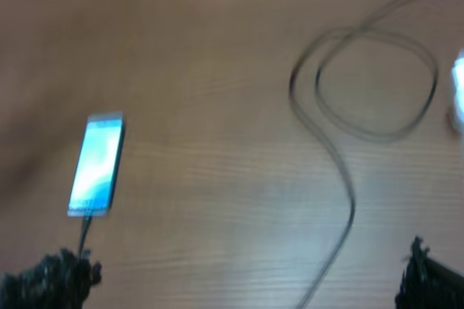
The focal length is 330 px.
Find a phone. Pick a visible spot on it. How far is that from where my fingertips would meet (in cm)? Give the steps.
Where the fingertips would meet: at (247, 269), depth ~ 9.5 cm
Phone: at (93, 186), depth ~ 53.2 cm
Ahead = object depth - fingertip depth = 53.2 - 9.5 = 43.7 cm
Right of the fingertips ~ -25.3 cm
Down from the fingertips ~ 2.4 cm
Straight-line distance = sqrt(ahead**2 + right**2 + down**2) = sqrt(43.7**2 + (-25.3)**2 + 2.4**2) = 50.6 cm
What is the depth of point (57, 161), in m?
0.578
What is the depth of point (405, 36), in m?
0.515
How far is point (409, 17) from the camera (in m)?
0.526
